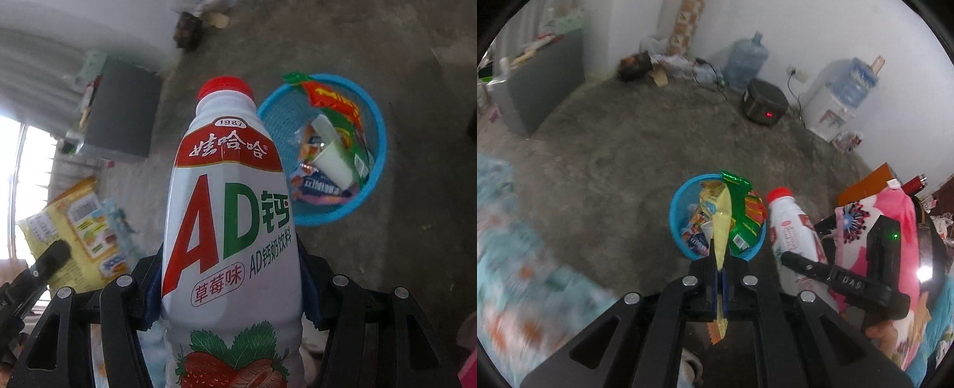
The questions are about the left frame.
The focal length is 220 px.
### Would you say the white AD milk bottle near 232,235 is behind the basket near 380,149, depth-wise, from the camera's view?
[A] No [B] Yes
A

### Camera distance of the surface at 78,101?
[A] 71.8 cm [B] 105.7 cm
B

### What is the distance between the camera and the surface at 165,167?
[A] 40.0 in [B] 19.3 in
A

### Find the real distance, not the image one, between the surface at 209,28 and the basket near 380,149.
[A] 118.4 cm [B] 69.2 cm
A

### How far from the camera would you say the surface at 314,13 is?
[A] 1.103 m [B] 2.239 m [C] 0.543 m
C

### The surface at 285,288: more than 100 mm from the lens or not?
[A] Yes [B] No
B

